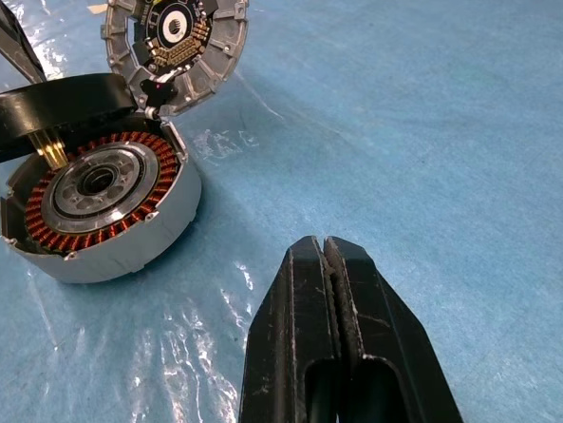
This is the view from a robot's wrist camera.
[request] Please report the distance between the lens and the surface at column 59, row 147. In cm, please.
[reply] Around 17 centimetres
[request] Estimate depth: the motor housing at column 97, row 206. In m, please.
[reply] Around 0.17 metres
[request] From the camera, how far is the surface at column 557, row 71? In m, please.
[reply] Around 0.22 metres
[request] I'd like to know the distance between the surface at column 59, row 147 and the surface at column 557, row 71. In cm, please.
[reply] Around 27 centimetres
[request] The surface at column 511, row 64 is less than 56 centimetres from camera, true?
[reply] Yes
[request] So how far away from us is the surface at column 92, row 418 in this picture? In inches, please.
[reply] Around 6 inches
